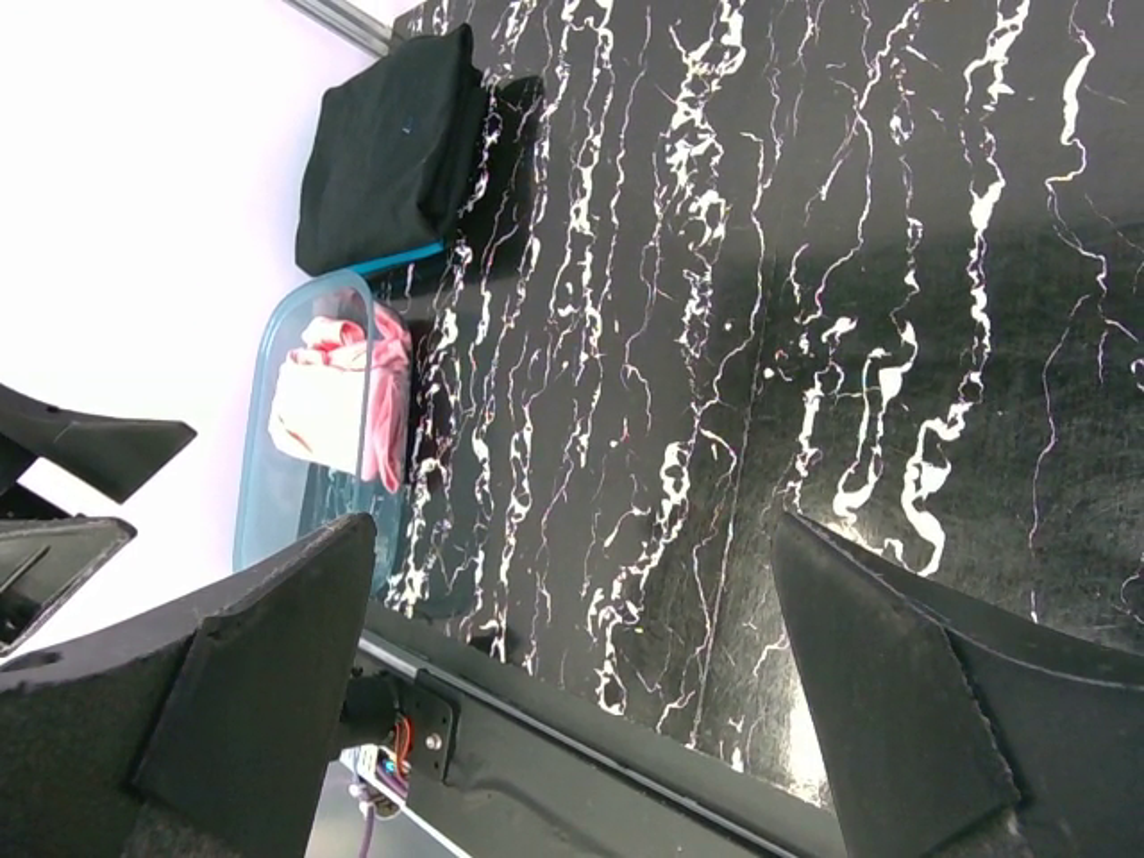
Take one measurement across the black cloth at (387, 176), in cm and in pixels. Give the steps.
Physical size ≈ 23.2 cm
Opposite edges: (368, 260), (421, 37)
Size in pixels = sqrt((421 - 368)^2 + (260 - 37)^2) = 229 px
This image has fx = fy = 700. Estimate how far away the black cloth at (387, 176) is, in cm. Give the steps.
Depth = focal length * physical size / size in pixels = 700 * 23.2 / 229 = 70.9 cm
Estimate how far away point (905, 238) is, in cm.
42.1
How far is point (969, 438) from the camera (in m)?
0.382
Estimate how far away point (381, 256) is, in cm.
71.4
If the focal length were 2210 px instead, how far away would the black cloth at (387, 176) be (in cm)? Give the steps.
Depth = focal length * physical size / size in pixels = 2210 * 23.2 / 229 = 223.9 cm
